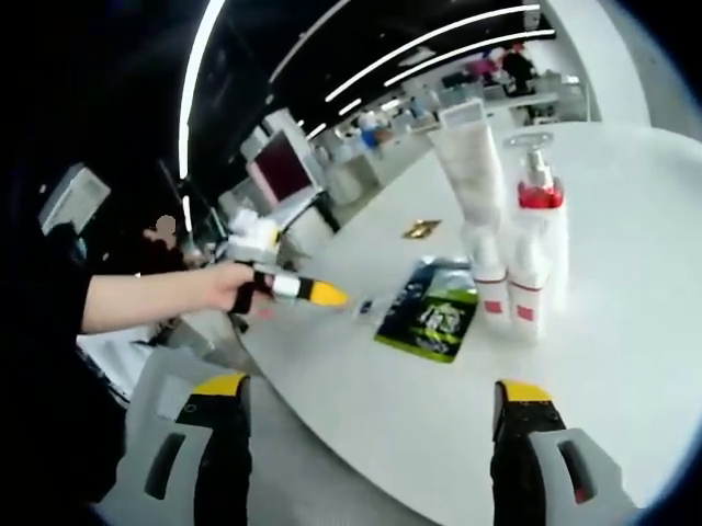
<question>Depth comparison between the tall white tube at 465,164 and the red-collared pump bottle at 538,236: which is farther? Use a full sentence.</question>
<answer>As for the tall white tube at 465,164 and the red-collared pump bottle at 538,236, the farther away is the tall white tube.</answer>
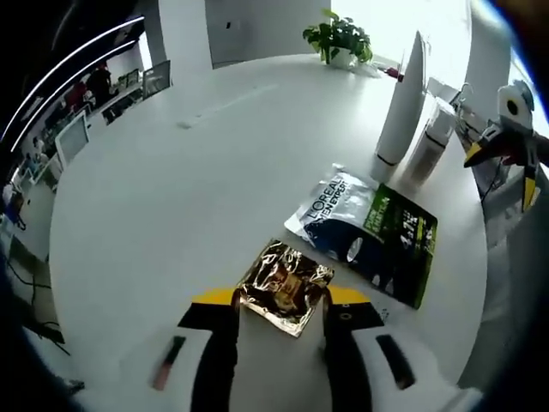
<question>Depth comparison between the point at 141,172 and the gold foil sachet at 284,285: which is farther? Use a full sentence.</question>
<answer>As for the point at 141,172 and the gold foil sachet at 284,285, the farther away is the point at 141,172.</answer>
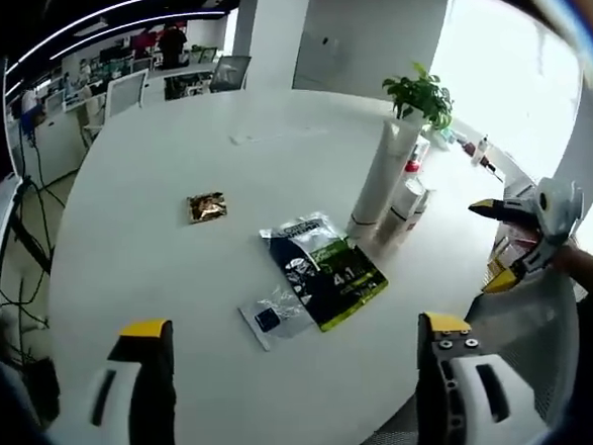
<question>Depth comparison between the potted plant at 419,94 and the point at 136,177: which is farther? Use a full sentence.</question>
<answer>As for the potted plant at 419,94 and the point at 136,177, the farther away is the potted plant at 419,94.</answer>
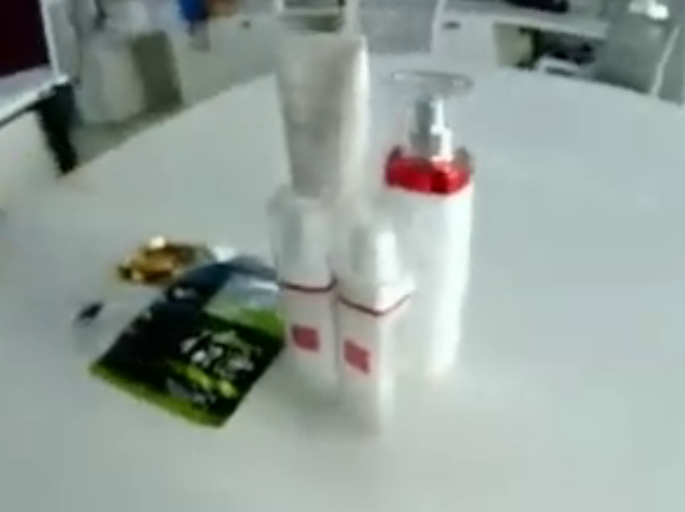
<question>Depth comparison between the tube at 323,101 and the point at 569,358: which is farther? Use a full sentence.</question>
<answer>As for the tube at 323,101 and the point at 569,358, the farther away is the point at 569,358.</answer>
